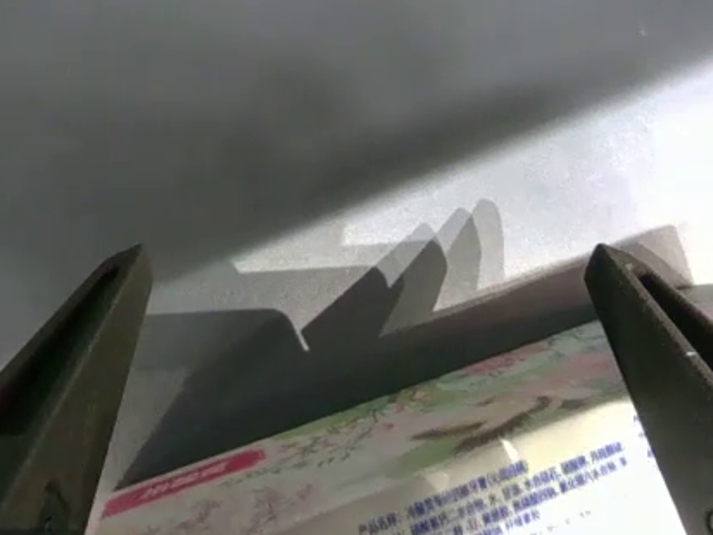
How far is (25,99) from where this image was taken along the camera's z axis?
0.135m

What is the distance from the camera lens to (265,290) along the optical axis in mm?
149

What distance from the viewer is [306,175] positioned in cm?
15.2

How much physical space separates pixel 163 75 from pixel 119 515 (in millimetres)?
107

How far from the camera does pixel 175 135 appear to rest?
0.144 m

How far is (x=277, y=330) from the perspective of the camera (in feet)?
0.492

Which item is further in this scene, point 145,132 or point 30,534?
point 145,132

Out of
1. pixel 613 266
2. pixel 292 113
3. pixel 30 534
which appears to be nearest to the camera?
pixel 30 534

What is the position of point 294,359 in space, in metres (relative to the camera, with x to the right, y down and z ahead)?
(-0.017, 0.025, 0.151)

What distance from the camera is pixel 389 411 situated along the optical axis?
0.144 m

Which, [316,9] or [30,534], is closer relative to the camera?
[30,534]

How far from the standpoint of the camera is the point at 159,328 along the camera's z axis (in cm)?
14.1

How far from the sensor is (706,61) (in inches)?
7.41

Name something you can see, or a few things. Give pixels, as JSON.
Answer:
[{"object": "box", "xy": [470, 473]}]

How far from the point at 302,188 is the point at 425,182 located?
0.116 ft

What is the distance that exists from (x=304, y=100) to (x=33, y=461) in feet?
0.364

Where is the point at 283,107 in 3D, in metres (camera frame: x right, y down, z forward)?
(-0.019, -0.042, 0.151)

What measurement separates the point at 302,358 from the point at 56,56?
9.8 cm
